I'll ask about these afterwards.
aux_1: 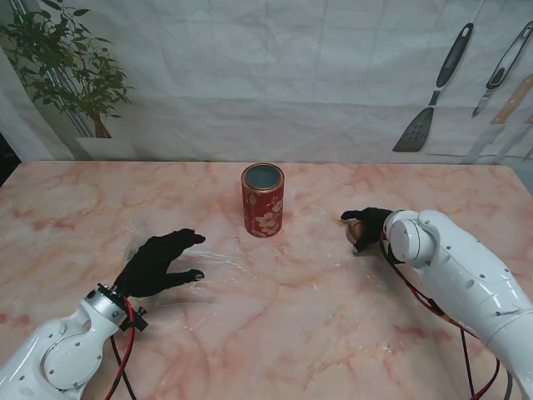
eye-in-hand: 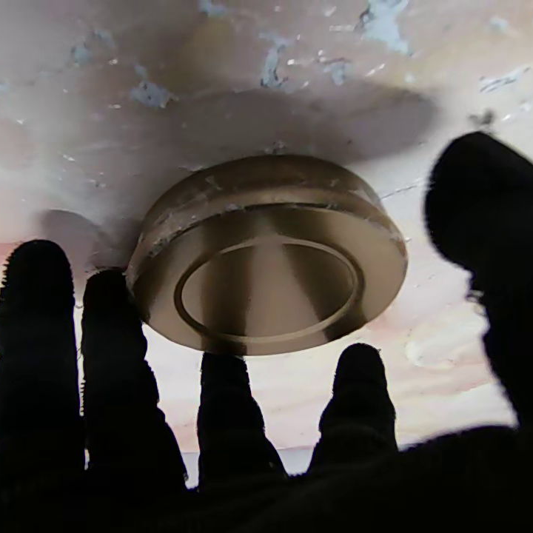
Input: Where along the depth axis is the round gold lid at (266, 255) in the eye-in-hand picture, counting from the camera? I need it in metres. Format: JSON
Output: {"answer_m": 0.107}
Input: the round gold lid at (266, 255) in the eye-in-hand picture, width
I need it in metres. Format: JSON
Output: {"answer_m": 0.072}
